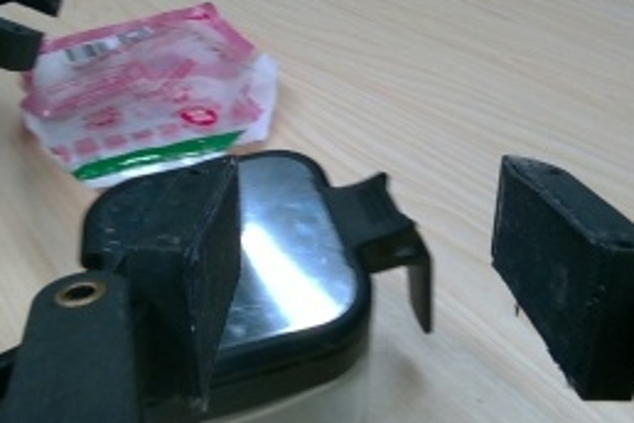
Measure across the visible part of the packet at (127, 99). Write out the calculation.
Real size ≈ 15.2 cm
Endpoints: (28, 126), (273, 61)
Size in pixels = √((273 - 28)² + (126 - 61)²) = 253 px
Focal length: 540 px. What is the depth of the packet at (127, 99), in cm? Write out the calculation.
Distance = focal length × real size / size in pixels = 540 × 15.2 / 253 = 32.4 cm
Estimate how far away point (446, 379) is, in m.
0.205
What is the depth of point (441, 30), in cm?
42.9
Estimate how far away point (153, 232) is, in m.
0.072
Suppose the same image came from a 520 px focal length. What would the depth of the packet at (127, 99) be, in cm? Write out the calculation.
Distance = focal length × real size / size in pixels = 520 × 15.2 / 253 = 31.2 cm
